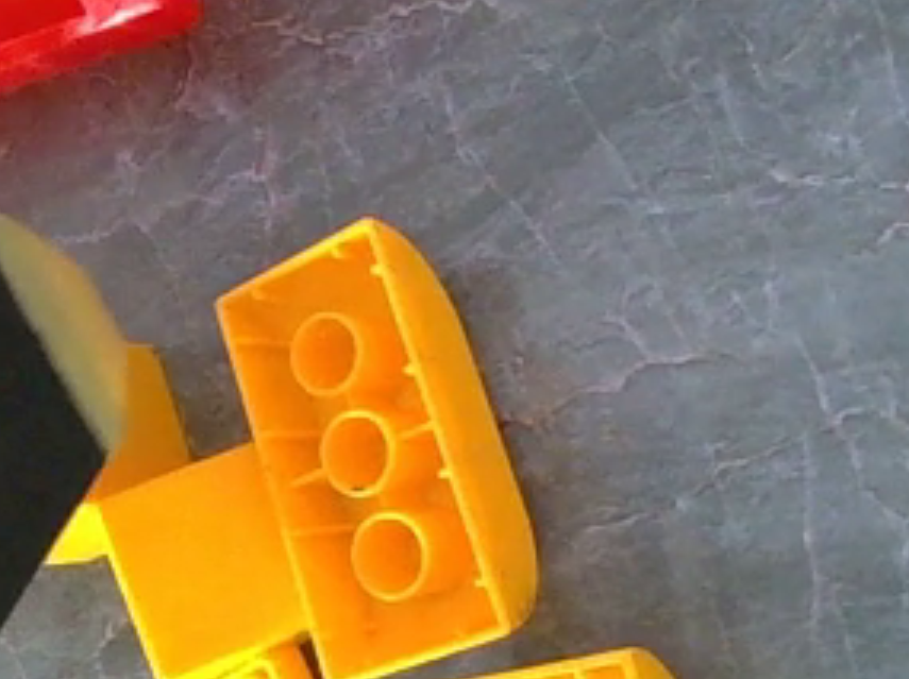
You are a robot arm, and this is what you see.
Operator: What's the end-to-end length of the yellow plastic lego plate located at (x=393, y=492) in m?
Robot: In the real world, the longest dimension of the yellow plastic lego plate located at (x=393, y=492) is about 0.064 meters.
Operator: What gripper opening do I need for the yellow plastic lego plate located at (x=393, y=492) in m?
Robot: Measured across, the yellow plastic lego plate located at (x=393, y=492) comes to 0.035 meters.
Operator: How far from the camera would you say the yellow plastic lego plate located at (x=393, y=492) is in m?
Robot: Along the camera's viewing axis, the yellow plastic lego plate located at (x=393, y=492) is 0.185 meters out.
